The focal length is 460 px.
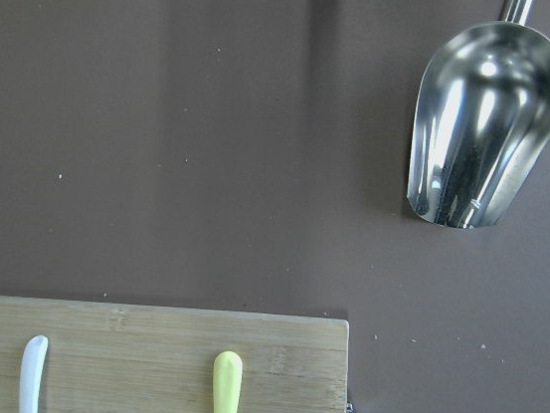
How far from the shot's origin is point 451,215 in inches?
13.56

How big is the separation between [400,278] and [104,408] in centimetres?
25.8

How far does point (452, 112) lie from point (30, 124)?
1.145 feet

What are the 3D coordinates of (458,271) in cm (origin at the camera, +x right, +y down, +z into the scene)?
(14.2, 5.0, 35.7)

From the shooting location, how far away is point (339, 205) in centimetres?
36.8

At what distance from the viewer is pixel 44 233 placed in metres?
0.397

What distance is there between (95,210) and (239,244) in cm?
12.8

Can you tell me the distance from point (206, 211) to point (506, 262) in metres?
0.238

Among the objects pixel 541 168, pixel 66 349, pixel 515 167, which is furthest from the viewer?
pixel 66 349

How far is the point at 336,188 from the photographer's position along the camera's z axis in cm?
36.8

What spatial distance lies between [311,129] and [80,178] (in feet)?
0.664

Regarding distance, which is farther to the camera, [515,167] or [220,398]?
[220,398]

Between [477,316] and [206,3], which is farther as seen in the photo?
[206,3]

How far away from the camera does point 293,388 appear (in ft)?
1.166

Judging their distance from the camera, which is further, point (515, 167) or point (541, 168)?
point (541, 168)

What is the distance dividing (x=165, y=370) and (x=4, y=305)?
149 mm

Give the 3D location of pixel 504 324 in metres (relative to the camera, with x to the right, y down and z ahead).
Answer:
(0.174, 0.090, 0.352)

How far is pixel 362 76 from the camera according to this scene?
14.44 inches

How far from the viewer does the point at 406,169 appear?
0.362 metres

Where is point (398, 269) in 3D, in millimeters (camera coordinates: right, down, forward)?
(96, 49, 362)

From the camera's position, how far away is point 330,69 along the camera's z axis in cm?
37.0

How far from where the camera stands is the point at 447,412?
356mm

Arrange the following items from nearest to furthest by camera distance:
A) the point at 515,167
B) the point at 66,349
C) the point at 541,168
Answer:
the point at 515,167 < the point at 541,168 < the point at 66,349
